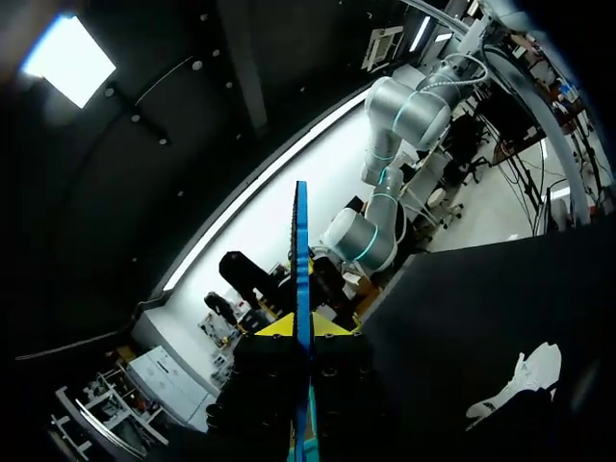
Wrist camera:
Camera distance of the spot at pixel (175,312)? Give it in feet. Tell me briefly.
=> 10.2 feet from the camera.
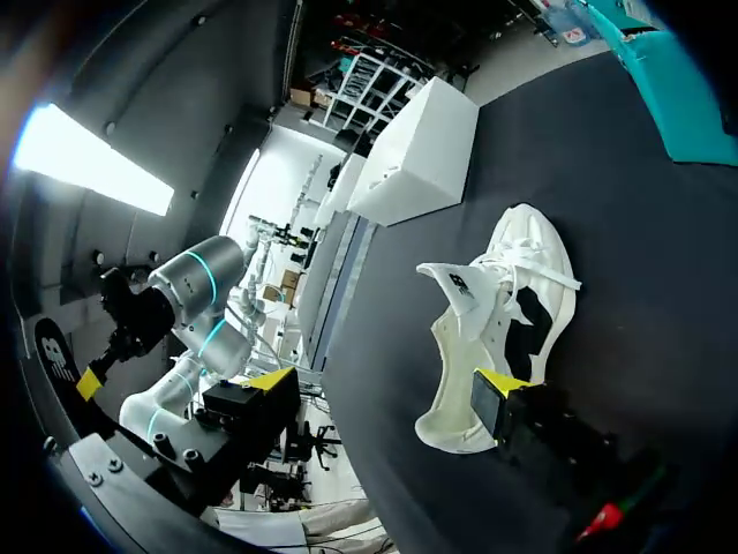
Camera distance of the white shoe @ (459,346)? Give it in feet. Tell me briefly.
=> 0.7 feet from the camera.
